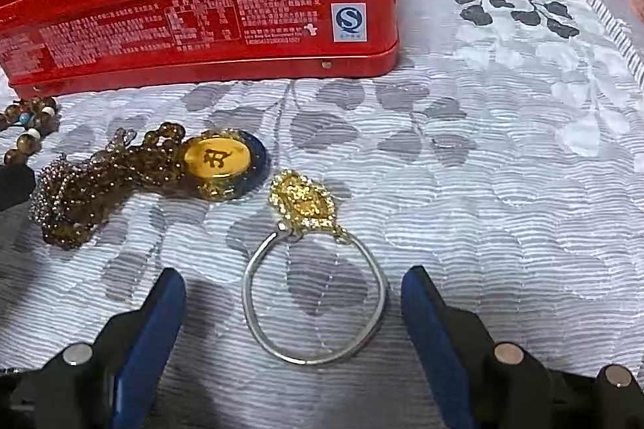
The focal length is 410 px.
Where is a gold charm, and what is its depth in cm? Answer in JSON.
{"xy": [305, 205], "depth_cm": 14.0}
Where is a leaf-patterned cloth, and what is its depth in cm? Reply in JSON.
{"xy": [532, 155], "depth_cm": 14.4}
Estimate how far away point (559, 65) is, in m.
0.178
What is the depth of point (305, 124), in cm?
17.1
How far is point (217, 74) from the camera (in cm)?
19.6
